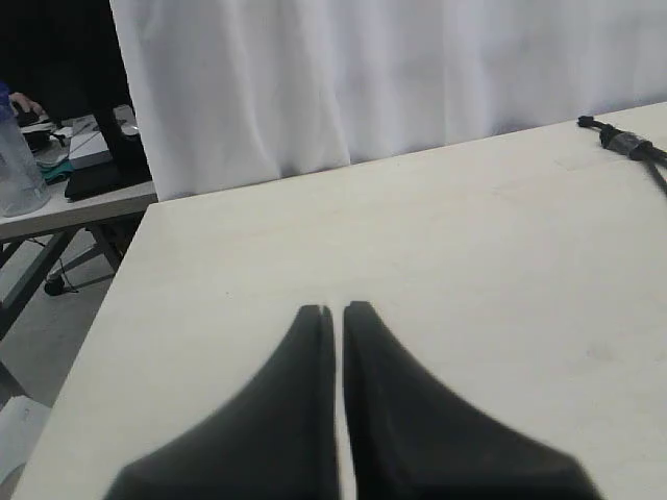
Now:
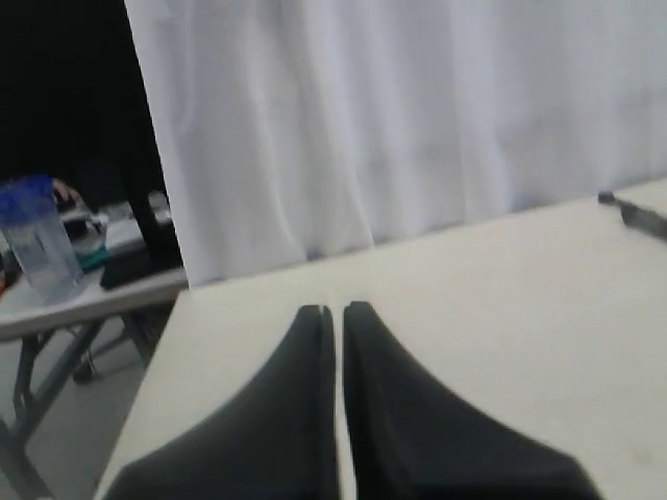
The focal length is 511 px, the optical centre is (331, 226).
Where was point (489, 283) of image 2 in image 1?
[464, 205]
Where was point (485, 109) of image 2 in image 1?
[473, 22]
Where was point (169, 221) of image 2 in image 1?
[136, 135]
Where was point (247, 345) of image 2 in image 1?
[219, 260]
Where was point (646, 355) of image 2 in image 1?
[612, 277]
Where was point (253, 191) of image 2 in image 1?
[225, 102]
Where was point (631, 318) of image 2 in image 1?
[600, 241]
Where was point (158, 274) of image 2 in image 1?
[126, 187]
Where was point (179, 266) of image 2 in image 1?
[148, 179]
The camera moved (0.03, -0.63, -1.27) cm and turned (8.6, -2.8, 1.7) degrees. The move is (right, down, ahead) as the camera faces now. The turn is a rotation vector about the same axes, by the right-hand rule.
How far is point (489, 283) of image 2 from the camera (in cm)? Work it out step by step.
Match in image 1: (464, 205)
Lens distortion: small
With the camera's turn undone = (464, 205) rotated by (-8.6, 2.8, -1.7) degrees = (492, 278)
Shift in y = 278 - 283 = -5 px, too small to triangulate
Depth by eye ≈ 55.6 cm
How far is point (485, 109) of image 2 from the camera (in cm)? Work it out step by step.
Match in image 1: (473, 22)
Lens distortion: small
With the camera's turn undone = (473, 22) rotated by (-8.6, 2.8, -1.7) degrees = (488, 100)
Shift in y = 100 - 109 = -9 px, too small to triangulate
Depth by eye ≈ 64.0 cm
